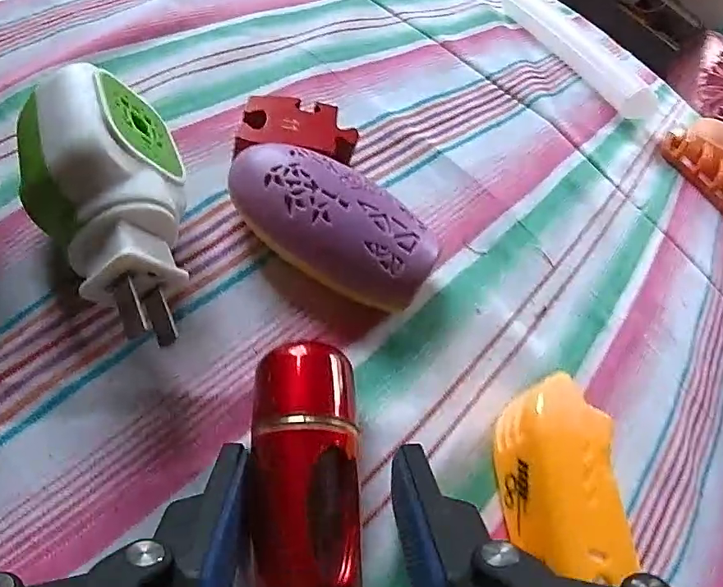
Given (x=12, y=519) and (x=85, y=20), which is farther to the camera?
(x=85, y=20)

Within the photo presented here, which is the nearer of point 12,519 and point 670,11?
point 12,519

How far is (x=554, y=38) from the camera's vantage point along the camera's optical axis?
34.1 cm

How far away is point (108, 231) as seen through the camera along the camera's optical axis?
113 mm

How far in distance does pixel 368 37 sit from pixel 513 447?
0.242m

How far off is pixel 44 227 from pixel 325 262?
0.265 feet

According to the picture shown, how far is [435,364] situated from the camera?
0.519 ft

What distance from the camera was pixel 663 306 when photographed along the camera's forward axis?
21.4 cm

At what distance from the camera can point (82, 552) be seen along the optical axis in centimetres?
9.7

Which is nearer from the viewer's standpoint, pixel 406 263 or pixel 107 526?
pixel 107 526

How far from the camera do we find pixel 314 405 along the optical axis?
114mm

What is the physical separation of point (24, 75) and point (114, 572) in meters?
0.218

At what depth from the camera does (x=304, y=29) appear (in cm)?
25.6

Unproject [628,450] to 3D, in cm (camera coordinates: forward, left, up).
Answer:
(16.1, -9.9, -5.6)

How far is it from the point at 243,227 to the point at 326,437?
0.085 meters

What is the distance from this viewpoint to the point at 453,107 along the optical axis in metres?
0.254

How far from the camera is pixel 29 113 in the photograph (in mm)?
115

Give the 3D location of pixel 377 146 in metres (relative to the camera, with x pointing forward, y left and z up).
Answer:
(0.214, -0.008, 0.064)

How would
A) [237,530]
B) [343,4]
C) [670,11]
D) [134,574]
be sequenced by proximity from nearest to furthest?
[134,574]
[237,530]
[343,4]
[670,11]

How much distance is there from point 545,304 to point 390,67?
0.155 metres

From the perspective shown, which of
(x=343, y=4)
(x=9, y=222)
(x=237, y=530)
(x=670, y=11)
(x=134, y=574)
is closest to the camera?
(x=134, y=574)

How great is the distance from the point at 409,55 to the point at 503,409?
21.2 cm

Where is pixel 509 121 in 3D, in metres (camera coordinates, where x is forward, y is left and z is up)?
(0.263, -0.084, 0.097)
